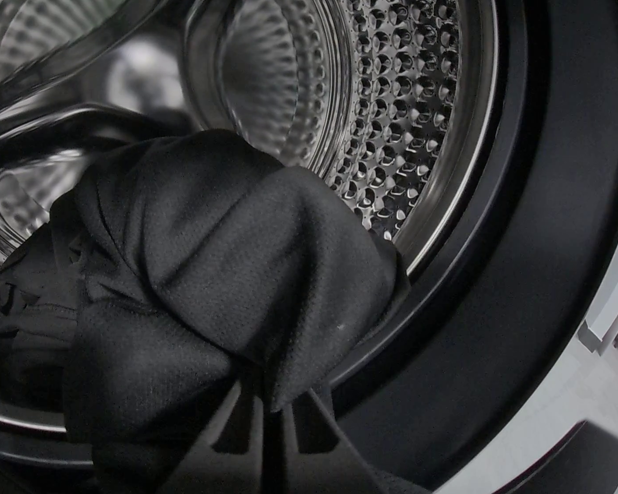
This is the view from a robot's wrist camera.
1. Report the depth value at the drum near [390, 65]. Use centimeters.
21.7
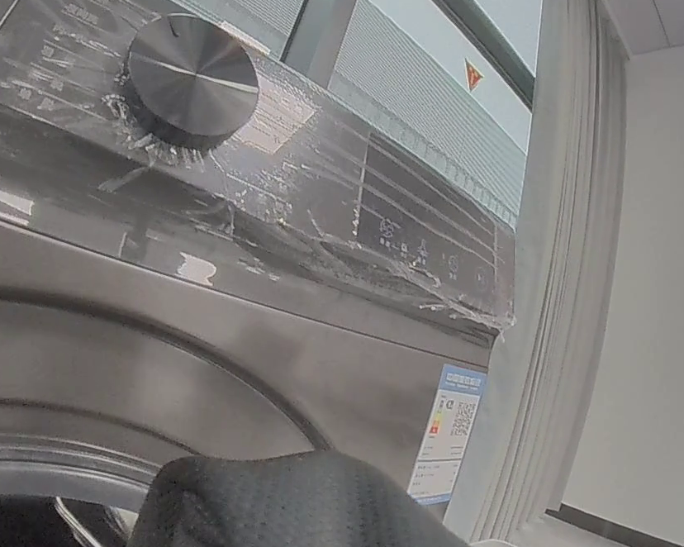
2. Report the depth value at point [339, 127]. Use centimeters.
22.8
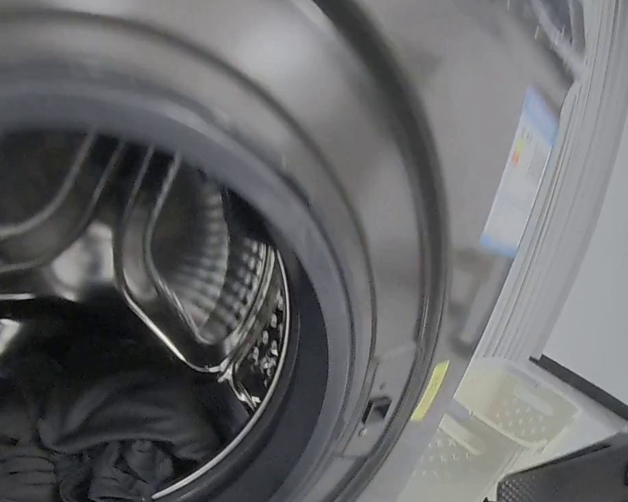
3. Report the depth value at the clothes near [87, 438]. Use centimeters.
23.5
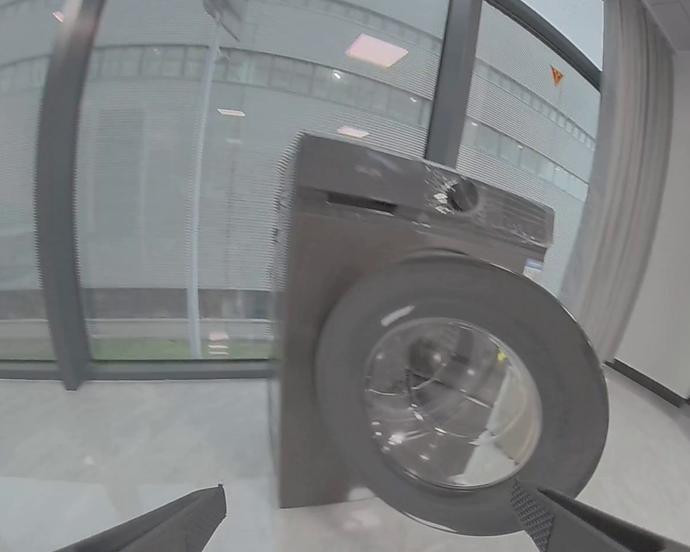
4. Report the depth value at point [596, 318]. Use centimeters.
164.6
